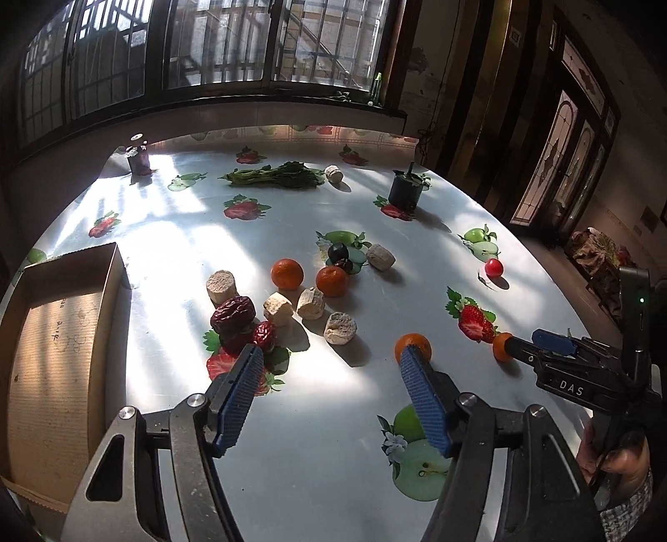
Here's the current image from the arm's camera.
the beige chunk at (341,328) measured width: 2.7 cm.
